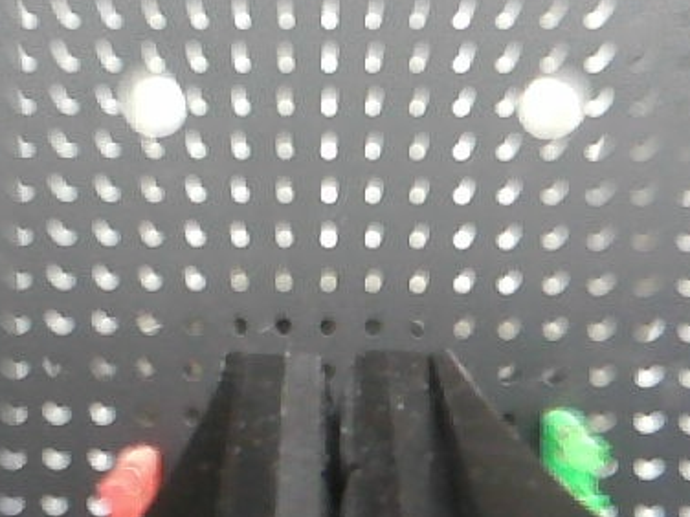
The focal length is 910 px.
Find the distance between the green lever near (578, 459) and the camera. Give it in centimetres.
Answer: Approx. 30.3 centimetres
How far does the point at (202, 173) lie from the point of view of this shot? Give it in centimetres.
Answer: Approx. 32.3 centimetres
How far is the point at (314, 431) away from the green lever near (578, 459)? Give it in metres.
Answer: Approx. 0.227 metres
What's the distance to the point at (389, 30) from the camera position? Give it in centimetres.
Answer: Approx. 31.9 centimetres
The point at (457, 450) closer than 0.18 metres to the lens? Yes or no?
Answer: Yes
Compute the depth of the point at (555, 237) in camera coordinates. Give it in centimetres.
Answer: Approx. 32.3 centimetres
